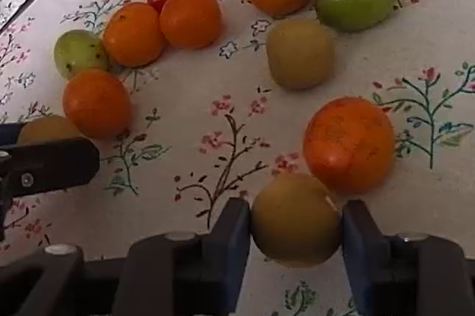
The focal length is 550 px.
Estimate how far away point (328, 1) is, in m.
0.23
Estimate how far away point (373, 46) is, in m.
0.23
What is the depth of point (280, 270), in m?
0.18
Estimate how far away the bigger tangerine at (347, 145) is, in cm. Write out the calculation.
Physical size: about 3.0 cm
Edges: (303, 145), (394, 145)
Size in pixels = 394 - 303 = 91 px
Depth = focal length * physical size / size in pixels = 550 * 3.0 / 91 = 18.1 cm
